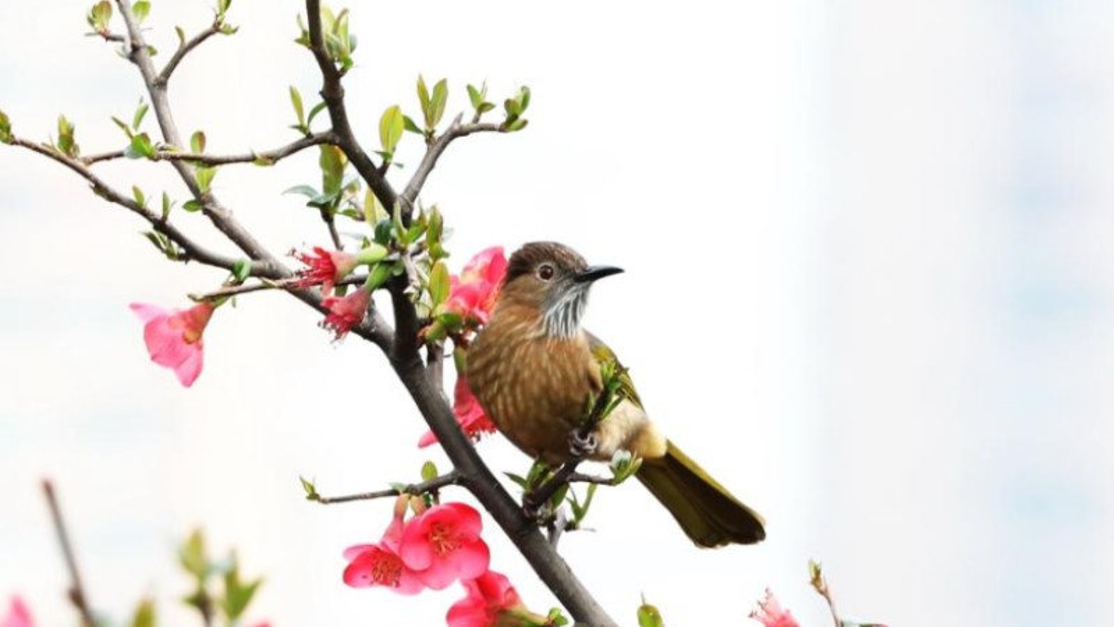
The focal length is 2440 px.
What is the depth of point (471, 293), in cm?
79.3
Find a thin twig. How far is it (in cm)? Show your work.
Position in the image: (222, 158)
Endpoints: (82, 160), (333, 141)
Span in the image = √((333 - 82)² + (160 - 141)²) = 252 px
True span ≈ 7.3 cm
Depth = focal length × true span / span in the image = 2440 × 7.3 / 252 = 70.7 cm
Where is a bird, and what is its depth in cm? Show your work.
Position in the image: (566, 383)
Endpoints: (496, 297), (722, 545)
Span in the image = √((722 - 496)² + (545 - 297)²) = 336 px
True span ≈ 12.4 cm
Depth = focal length × true span / span in the image = 2440 × 12.4 / 336 = 90.0 cm
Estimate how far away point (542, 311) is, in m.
0.93
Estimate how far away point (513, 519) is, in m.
0.71
